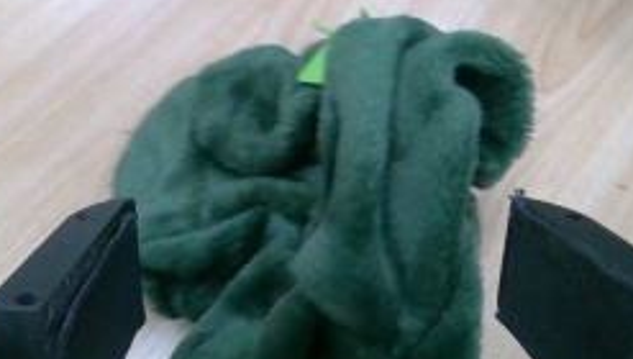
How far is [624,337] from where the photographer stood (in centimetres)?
7.4

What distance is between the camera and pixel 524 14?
0.29m

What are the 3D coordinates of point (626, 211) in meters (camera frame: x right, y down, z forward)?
(0.131, 0.014, 0.248)

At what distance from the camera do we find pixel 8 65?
0.26 meters

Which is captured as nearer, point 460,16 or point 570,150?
point 570,150

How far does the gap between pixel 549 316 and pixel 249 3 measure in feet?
0.76

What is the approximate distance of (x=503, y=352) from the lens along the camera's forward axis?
220 mm

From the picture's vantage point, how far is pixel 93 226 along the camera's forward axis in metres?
0.08

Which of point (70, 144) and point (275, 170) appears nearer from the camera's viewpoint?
point (275, 170)

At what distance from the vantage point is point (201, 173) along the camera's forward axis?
0.20 metres

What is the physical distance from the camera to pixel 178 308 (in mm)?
199

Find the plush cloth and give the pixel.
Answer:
(337,267)

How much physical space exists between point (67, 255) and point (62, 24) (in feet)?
0.76

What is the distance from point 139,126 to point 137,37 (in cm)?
5.1

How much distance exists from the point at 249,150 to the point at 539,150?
0.459 ft

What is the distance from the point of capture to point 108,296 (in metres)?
0.08

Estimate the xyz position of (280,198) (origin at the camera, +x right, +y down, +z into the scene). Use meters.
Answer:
(-0.012, 0.006, 0.180)

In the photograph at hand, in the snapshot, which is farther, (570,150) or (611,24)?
(611,24)
